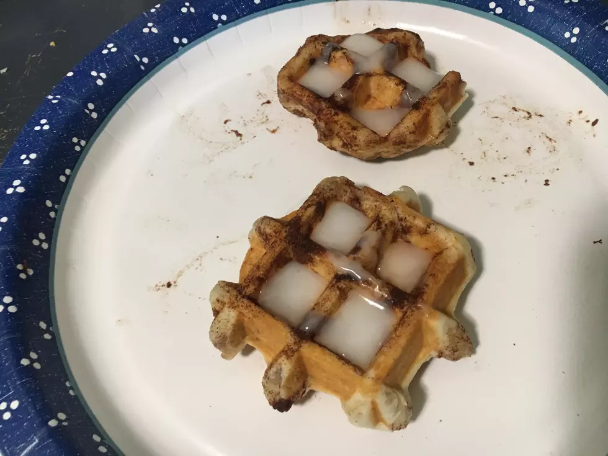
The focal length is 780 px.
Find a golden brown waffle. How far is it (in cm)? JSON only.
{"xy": [299, 345], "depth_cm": 21.6}
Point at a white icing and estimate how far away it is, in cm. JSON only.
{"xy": [358, 329], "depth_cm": 22.3}
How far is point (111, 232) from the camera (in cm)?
27.1
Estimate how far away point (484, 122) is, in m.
0.279
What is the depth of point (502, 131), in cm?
27.6
